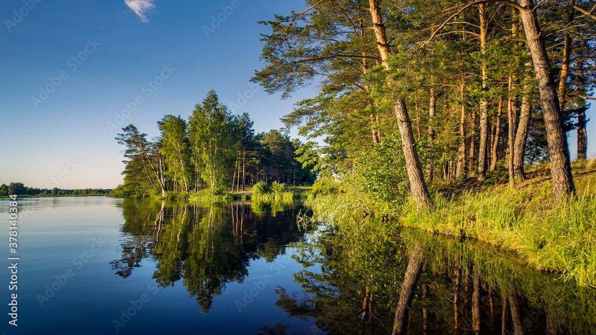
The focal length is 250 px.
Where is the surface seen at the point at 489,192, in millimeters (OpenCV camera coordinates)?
(7241, 957, 9547)

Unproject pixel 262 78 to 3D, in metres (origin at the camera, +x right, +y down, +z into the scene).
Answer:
(-1.59, -3.99, 11.31)

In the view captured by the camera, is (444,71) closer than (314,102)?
Yes

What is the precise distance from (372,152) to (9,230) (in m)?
13.1

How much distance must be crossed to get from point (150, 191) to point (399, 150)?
42.8 meters

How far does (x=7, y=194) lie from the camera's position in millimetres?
35375

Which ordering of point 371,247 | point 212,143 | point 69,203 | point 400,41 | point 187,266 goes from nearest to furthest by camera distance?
point 187,266 → point 371,247 → point 400,41 → point 69,203 → point 212,143

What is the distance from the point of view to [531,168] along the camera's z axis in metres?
15.3

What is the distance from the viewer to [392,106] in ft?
33.5

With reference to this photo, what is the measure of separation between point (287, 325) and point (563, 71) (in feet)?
55.5

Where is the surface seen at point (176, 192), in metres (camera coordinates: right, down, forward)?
(-18.71, 3.80, 38.78)

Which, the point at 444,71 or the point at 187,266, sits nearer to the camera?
the point at 187,266

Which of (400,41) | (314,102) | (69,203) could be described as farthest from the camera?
(69,203)

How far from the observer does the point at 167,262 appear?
5.29 m

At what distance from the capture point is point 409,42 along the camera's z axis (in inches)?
409

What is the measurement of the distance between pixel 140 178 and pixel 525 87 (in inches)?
2114

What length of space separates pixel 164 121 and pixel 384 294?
149 ft

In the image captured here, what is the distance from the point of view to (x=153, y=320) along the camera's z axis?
308cm

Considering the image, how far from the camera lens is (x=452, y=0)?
910cm

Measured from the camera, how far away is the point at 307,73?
1229cm

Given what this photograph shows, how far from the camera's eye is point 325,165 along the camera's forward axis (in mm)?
14000

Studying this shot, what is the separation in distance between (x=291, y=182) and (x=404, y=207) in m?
61.4

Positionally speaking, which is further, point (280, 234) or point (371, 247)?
point (280, 234)
